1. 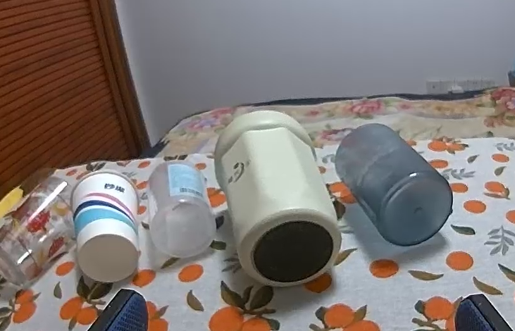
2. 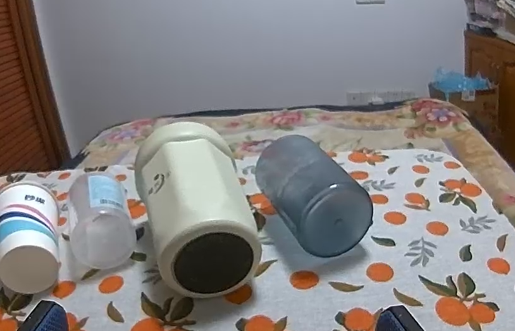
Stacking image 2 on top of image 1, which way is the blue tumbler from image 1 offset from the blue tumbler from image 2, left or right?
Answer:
right
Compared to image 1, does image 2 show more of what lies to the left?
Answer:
no
